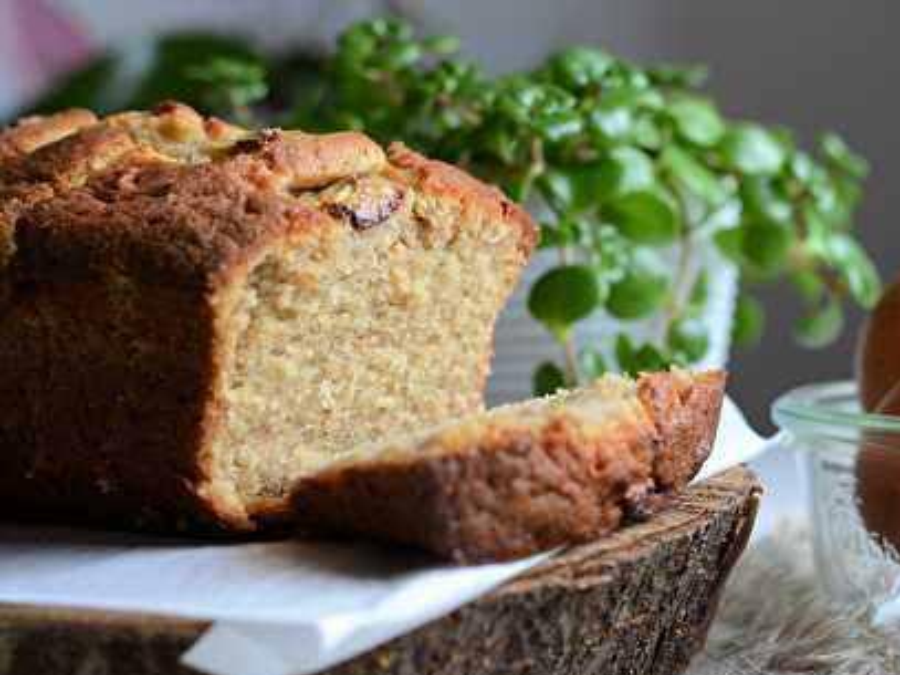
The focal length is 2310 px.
> Tell me the distance from the viewpoint to the cut slice of cake near (522, 470).
a. 90.5cm
b. 47.2cm
b
> For the log: distance between the white plant pot near (593, 330) and the cut slice of cake near (522, 470)?
a. 35.1cm
b. 11.9cm
c. 20.5cm
c
> Depth of the white plant pot near (593, 330) from the viewer?
a. 33.1cm
b. 47.2cm
c. 96.2cm
d. 67.4cm
d
